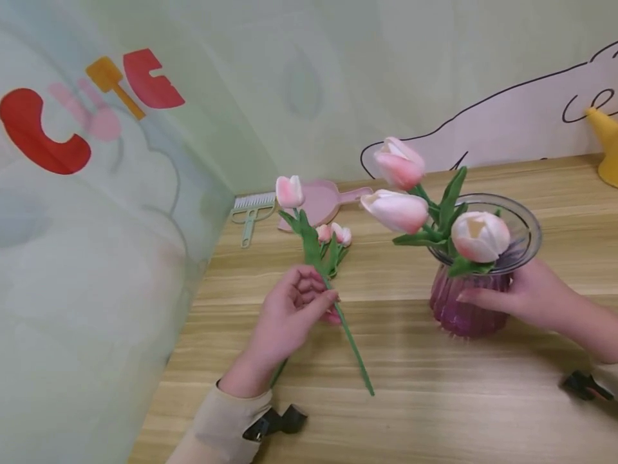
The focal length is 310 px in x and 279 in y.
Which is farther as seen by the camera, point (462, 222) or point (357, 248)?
point (357, 248)

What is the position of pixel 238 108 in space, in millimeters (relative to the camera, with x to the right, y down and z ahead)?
(-126, -249, 593)

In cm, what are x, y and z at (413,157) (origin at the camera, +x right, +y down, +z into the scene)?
(8.0, -6.4, 23.5)

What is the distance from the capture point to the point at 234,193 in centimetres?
73.9

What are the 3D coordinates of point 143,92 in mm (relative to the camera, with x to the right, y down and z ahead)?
(-267, -253, 552)

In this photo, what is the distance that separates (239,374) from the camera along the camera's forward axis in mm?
360

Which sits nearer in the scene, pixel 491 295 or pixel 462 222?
pixel 462 222

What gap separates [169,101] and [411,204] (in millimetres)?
523

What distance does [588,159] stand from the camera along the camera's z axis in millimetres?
518

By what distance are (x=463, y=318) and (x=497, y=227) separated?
241 mm

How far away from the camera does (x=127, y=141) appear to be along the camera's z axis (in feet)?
1.642

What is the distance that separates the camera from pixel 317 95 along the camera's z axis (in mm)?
535

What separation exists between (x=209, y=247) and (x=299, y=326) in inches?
13.78

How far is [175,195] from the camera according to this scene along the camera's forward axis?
0.571 metres

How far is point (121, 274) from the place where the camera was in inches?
18.12

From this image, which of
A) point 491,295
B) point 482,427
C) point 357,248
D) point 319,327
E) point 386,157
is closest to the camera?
point 386,157

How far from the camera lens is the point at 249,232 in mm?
672

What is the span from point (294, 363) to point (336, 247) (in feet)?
0.693

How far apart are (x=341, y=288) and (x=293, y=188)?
226mm

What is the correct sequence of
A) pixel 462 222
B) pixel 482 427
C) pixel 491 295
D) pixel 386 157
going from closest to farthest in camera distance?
pixel 462 222, pixel 386 157, pixel 491 295, pixel 482 427

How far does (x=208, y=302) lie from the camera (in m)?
0.594

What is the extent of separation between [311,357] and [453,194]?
339 mm

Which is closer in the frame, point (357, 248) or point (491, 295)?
point (491, 295)
